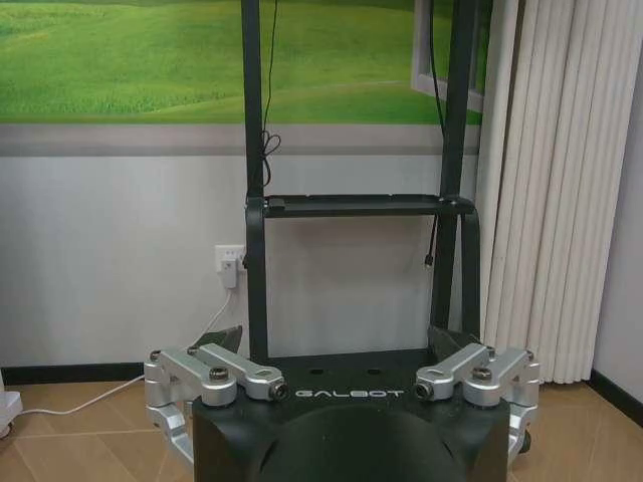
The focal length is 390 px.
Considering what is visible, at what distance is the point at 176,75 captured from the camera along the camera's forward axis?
1034 millimetres

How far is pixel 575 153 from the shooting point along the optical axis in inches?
40.38

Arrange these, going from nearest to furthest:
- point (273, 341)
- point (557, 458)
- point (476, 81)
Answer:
point (557, 458) < point (476, 81) < point (273, 341)

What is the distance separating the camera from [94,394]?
3.821 feet

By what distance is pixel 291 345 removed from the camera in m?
1.252

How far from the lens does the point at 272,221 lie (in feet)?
3.747

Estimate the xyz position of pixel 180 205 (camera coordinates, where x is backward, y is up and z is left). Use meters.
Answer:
(-1.119, 0.110, 0.387)

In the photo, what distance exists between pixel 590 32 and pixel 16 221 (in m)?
1.579

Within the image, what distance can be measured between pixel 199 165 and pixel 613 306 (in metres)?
1.252

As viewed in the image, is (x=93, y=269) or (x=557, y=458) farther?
(x=93, y=269)

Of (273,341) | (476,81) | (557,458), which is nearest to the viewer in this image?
(557,458)

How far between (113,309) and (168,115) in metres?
0.597

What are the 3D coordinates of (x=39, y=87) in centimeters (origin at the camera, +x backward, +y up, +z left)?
(-101.3, 40.5, 71.6)

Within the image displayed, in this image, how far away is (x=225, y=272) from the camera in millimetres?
1145

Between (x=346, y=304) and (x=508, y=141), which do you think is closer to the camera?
(x=508, y=141)

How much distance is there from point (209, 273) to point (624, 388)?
1237mm

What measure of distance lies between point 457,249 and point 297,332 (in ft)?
1.807

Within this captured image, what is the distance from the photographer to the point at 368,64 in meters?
1.067

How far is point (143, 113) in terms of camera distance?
105.0 centimetres

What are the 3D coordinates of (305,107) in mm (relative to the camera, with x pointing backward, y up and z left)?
(-1081, 374, 29)

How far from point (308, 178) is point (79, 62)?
66.2cm

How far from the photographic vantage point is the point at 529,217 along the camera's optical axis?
1.055m
